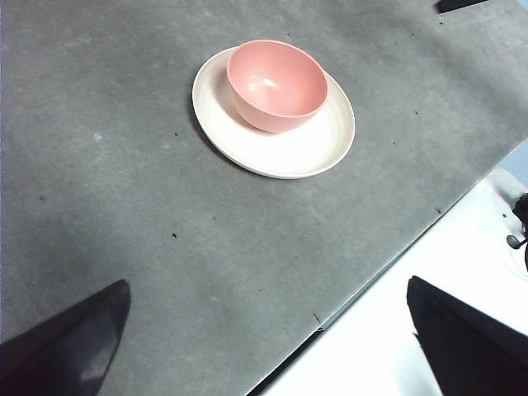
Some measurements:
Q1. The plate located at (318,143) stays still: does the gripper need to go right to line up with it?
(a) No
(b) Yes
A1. (b)

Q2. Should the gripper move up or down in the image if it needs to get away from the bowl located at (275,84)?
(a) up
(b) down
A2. (b)

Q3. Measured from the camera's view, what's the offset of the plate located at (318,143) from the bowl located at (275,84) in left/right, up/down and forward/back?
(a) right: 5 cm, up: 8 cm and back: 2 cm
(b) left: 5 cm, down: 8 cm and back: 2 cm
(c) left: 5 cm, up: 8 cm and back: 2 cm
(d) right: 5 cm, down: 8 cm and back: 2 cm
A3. (d)

